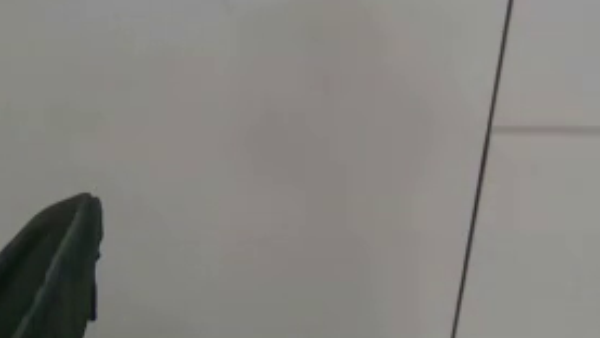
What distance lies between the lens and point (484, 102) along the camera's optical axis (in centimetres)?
37.9

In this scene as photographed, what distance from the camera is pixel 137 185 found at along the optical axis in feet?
1.417

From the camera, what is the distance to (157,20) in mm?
362

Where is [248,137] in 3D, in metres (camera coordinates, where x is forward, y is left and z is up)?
(0.404, 0.029, 0.017)

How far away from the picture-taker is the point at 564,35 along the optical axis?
13.93 inches

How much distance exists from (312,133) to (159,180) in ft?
0.328

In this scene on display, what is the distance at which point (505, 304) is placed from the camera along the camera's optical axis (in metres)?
0.477

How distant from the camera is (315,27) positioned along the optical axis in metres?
0.359

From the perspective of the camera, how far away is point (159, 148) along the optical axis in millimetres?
413

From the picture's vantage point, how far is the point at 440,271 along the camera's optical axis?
0.462 m

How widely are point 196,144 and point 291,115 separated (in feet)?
0.193

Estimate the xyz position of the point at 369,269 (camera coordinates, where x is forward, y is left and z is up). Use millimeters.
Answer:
(465, -46, -67)

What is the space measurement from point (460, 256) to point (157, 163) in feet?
0.653

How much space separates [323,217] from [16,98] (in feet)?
0.617

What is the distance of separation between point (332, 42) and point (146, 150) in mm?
129

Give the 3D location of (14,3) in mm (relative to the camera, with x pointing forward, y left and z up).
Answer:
(362, 141, 81)

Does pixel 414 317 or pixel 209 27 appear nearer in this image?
pixel 209 27

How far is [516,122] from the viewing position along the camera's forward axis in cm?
38.6

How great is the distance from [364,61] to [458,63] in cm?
4.7
